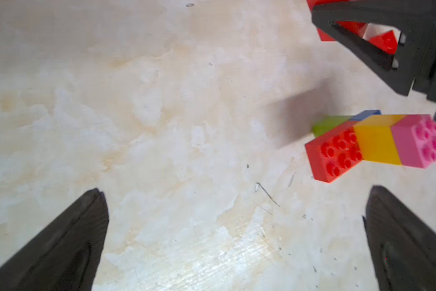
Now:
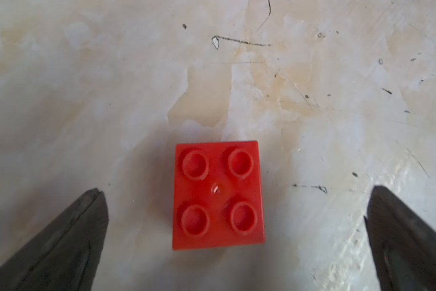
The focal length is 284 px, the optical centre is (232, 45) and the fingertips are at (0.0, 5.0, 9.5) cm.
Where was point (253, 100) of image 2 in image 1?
[256, 234]
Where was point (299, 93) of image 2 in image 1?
[278, 244]
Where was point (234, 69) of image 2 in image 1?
[257, 210]
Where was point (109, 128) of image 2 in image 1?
[188, 207]
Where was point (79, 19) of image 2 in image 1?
[202, 126]
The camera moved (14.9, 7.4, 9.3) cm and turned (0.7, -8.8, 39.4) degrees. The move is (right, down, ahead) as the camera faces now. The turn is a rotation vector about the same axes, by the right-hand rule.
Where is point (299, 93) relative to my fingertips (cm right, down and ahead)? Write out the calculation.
In image 1: (278, 244)
Lens distortion: small, but non-square pixels can throw off triangulation
Depth by eye ≈ 16.0 cm
Right of the camera ≈ 3.8 cm
Down from the camera ≈ 2.5 cm
From the fingertips = (right, down, depth) − fingertips = (3.8, 2.5, 16.0) − (0.0, 5.0, 9.5) = (3.8, -2.5, 6.5) cm
Is that point where the fingertips would close? no
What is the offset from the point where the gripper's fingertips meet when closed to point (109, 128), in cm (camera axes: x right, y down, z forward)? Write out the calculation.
In image 1: (188, 207)
Lens distortion: small
With the camera's turn undone = (188, 207) rotated by (-0.7, 8.8, -39.4) degrees = (345, 191)
Disparity in x = 345 − 109 = 236 px
Pixels from centre = 345 − 232 = 113 px
Depth = (focal length × move right − pixels from centre × move ahead) / disparity = (284 × 14.9 − 113 × 9.3) / 236 = (4231.6 − 1050.9) / 236 = 3180.7 / 236 = 13.5 cm
Right of the camera ≈ -5.8 cm
Down from the camera ≈ 3.7 cm
From the fingertips = (right, down, depth) − fingertips = (-5.8, 3.7, 13.5) − (0.0, 5.0, 9.5) = (-5.8, -1.3, 4.0) cm
Is that point where the fingertips would close? no
